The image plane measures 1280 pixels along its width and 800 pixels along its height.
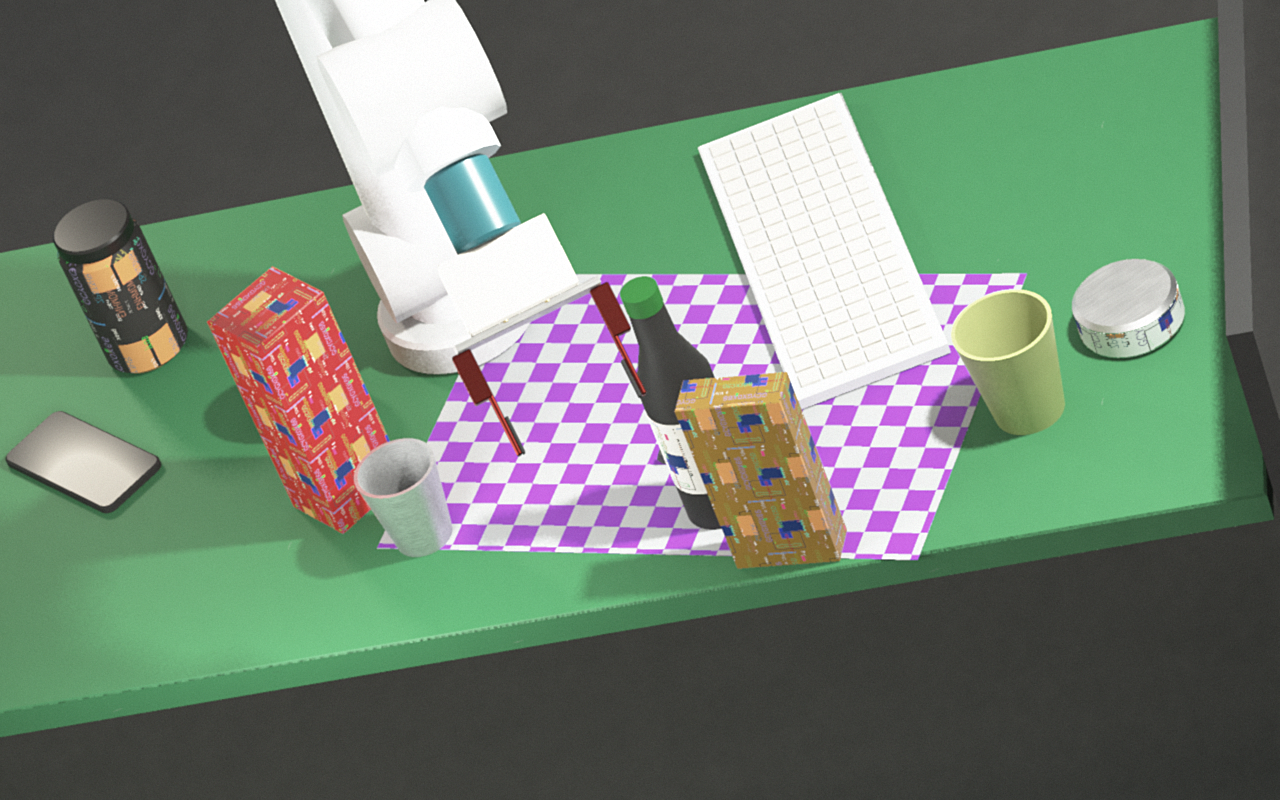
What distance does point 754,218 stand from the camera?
14.826ft

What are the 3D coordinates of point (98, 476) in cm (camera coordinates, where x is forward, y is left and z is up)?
(454.1, 45.1, -6.4)

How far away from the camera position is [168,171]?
231.78 inches

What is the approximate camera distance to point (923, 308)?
4.376 meters

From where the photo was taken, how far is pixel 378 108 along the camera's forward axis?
3969mm

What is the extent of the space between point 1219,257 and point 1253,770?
2.025 ft

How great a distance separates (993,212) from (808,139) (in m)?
0.198

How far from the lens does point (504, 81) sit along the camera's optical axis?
229.39 inches

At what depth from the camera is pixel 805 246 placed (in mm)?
4473

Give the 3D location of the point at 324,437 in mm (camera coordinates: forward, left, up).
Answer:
(4356, 252, -30)

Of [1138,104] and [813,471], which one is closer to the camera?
[813,471]

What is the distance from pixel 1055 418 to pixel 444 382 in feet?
1.811

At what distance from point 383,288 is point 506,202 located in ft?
1.547

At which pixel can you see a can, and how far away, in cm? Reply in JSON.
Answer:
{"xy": [1128, 308], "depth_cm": 427.1}

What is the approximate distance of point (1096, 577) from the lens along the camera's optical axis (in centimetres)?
500.2

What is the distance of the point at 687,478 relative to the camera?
424.4cm

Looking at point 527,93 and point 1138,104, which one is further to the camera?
point 527,93

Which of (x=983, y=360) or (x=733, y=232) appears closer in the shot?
(x=983, y=360)
